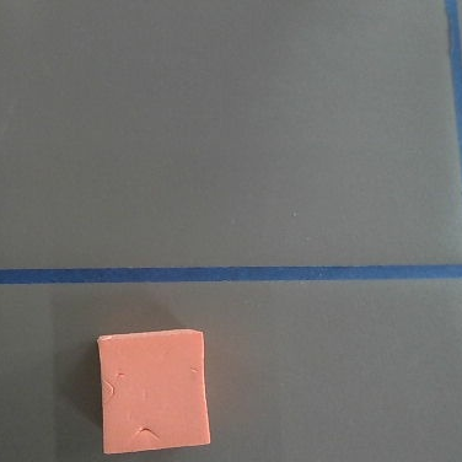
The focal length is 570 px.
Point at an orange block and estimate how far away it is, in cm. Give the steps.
Pixel: (155, 409)
Endpoints: (149, 331), (157, 449)
Size in pixels = sqrt((157 - 149)^2 + (449 - 331)^2) = 118 px
Physical size ≈ 6.4 cm
Depth = focal length * physical size / size in pixels = 570 * 6.4 / 118 = 30.9 cm
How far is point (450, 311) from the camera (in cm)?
39.4
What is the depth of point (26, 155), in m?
0.382
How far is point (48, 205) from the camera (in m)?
0.380
